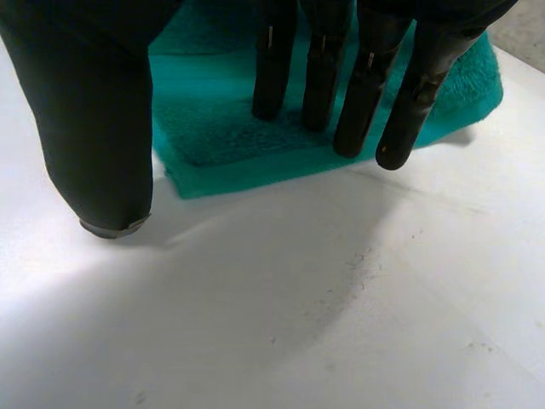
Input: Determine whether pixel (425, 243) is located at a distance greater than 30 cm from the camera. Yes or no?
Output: no
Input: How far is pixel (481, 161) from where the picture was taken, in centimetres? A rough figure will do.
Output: 22
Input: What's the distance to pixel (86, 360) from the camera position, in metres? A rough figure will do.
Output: 0.09
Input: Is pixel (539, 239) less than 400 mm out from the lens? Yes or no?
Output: yes
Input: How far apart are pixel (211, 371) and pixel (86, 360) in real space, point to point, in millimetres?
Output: 34
